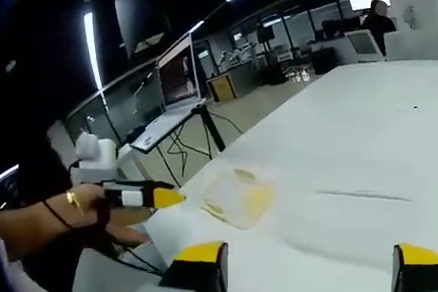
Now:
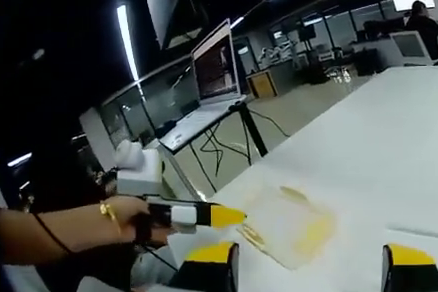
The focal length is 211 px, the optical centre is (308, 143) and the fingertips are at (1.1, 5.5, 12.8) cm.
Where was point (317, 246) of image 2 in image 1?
[263, 210]
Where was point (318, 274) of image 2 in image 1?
[264, 230]
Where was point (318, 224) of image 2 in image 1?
[262, 193]
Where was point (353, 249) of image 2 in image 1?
[291, 209]
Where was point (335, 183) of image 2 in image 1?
[279, 163]
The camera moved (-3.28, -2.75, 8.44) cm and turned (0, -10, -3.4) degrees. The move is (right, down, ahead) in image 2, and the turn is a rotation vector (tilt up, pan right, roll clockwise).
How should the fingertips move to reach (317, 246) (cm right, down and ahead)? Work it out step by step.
Match in image 1: (263, 210)
Lens distortion: too large to triangulate
Estimated depth ≈ 25.4 cm
Right of the camera ≈ 1.2 cm
Down from the camera ≈ 13.6 cm
Offset = (right, down, depth) - fingertips = (1.2, 13.6, 25.4) - (1.1, 5.5, 12.8) = (0.1, 8.1, 12.6) cm
Would closing now pinch that exact spot? no
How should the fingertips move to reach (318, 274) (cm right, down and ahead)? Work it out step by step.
Match in image 1: (264, 230)
Lens distortion: too large to triangulate
Estimated depth ≈ 21.5 cm
Right of the camera ≈ 1.2 cm
Down from the camera ≈ 15.6 cm
Offset = (right, down, depth) - fingertips = (1.2, 15.6, 21.5) - (1.1, 5.5, 12.8) = (0.1, 10.1, 8.7) cm
Would closing now pinch that exact spot? no
